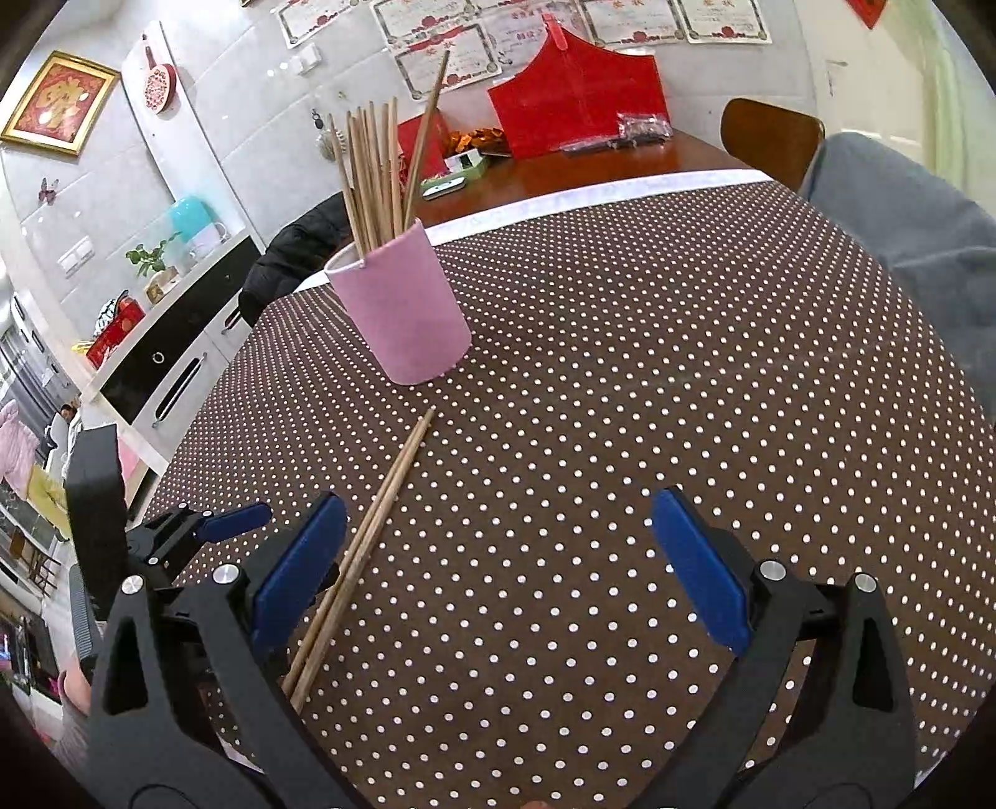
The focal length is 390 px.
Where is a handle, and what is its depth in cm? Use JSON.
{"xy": [195, 366], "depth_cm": 97.6}
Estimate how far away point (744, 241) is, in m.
0.292
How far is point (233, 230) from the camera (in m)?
1.202
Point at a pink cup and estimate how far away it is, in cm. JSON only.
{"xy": [396, 293], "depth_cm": 25.1}
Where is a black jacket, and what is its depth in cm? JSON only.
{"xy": [299, 251], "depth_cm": 76.6}
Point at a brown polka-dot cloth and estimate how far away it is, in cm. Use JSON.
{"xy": [520, 650], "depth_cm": 14.0}
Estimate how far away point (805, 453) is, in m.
0.151
